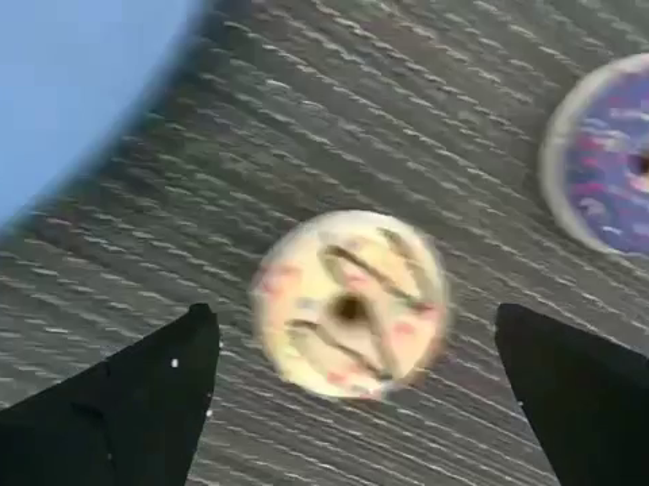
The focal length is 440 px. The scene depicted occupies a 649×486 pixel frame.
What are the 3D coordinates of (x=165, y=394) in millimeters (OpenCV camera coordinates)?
(-28, 27, 76)

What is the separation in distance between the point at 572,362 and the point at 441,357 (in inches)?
2.15

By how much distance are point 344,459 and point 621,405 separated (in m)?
0.090

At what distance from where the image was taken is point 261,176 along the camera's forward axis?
0.115 meters

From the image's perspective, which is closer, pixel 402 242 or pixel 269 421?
pixel 402 242

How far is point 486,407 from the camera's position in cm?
13.8

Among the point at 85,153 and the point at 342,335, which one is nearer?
the point at 85,153

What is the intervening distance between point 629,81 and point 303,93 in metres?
0.077

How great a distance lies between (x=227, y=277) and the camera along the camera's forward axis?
120 mm

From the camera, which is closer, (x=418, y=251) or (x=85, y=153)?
(x=85, y=153)

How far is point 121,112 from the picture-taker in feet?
0.271

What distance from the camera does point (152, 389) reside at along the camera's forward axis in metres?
0.071

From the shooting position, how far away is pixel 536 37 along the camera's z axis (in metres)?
0.114

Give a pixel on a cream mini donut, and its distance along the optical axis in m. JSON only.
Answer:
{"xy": [349, 303], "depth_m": 0.108}

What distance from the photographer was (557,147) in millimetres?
112

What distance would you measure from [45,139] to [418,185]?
0.287ft

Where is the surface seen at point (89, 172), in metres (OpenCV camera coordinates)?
(-0.059, -0.018, 0.111)

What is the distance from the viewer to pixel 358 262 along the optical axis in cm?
10.3
